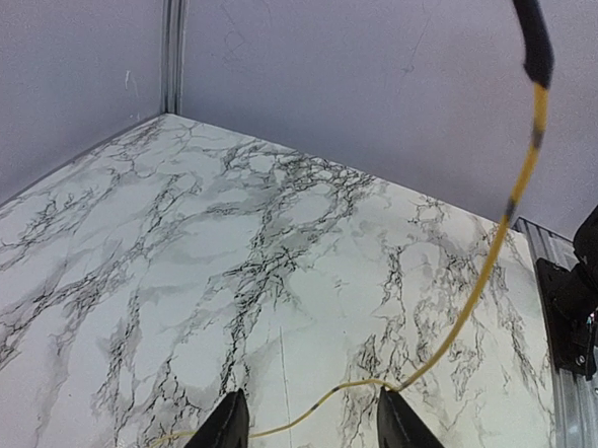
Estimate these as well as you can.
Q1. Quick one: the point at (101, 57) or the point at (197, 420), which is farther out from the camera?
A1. The point at (101, 57), I'd say.

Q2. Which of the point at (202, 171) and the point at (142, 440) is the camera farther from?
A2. Looks like the point at (202, 171).

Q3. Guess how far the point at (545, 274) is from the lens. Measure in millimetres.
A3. Looks like 400 mm.

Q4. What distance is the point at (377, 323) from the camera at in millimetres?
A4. Roughly 313 mm from the viewpoint.

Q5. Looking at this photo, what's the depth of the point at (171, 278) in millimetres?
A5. That's 317 mm.

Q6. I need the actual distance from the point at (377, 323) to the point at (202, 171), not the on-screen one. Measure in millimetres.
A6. They're about 317 mm apart.

